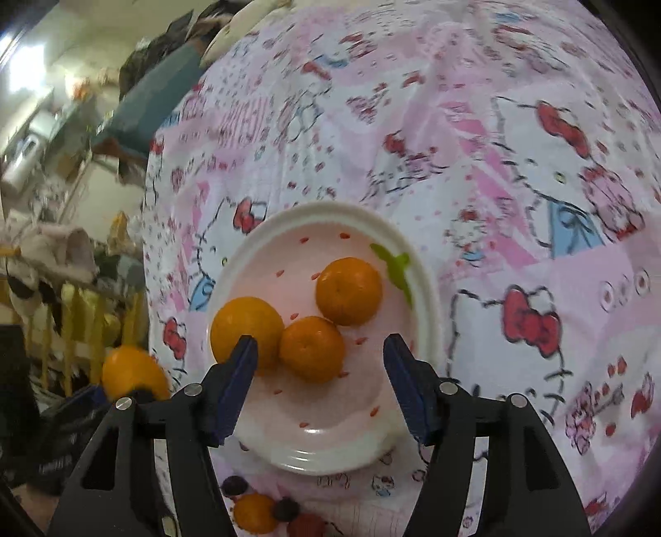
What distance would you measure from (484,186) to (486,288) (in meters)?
0.068

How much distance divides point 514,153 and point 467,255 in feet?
0.293

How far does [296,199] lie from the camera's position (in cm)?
22.5

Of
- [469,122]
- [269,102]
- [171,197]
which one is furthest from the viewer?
[171,197]

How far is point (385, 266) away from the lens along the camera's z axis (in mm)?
160

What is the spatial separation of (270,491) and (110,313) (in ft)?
6.717

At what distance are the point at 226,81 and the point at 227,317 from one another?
44.2cm

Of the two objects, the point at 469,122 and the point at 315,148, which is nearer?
the point at 469,122

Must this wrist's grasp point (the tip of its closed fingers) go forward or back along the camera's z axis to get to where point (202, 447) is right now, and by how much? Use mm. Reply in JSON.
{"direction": "back", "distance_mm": 77}

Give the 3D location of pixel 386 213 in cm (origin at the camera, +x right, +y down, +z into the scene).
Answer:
(4.9, -4.5, 18.0)

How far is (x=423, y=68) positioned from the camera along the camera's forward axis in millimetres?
176

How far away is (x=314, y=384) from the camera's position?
17.5cm

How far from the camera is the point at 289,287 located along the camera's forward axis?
21.2 centimetres

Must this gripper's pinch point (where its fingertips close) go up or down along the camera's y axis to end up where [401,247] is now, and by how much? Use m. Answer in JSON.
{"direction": "up", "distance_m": 0.053}

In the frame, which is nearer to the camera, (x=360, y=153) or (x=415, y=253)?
(x=415, y=253)

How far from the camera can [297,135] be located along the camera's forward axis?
23.6 cm

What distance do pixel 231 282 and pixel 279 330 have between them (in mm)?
82

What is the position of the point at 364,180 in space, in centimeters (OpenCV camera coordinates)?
(3.6, -7.7, 19.7)

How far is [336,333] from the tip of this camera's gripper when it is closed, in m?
0.029

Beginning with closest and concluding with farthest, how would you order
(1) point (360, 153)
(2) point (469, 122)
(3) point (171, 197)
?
(2) point (469, 122)
(1) point (360, 153)
(3) point (171, 197)

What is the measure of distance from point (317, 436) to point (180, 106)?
1.701ft

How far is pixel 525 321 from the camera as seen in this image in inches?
4.25

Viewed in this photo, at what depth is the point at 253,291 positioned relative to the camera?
224 mm

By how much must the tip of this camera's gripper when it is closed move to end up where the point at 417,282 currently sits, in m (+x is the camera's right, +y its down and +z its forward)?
(0.055, -0.032, 0.009)

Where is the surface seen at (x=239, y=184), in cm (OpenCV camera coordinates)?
(-9.4, -10.6, 27.6)

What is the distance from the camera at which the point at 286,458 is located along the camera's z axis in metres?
0.142
